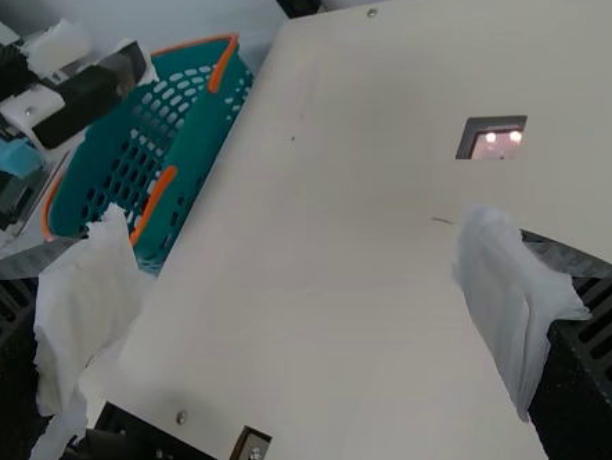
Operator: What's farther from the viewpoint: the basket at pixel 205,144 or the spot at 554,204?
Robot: It would be the basket at pixel 205,144.
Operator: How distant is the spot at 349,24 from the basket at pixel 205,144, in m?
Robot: Close to 0.256m.
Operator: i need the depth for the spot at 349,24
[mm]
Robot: Around 745mm.
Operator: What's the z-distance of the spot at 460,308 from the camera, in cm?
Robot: Roughly 46.5cm from the viewpoint.
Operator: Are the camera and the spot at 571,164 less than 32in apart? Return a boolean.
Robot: True
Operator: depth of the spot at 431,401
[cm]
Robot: The spot at 431,401 sits about 44.0cm away.
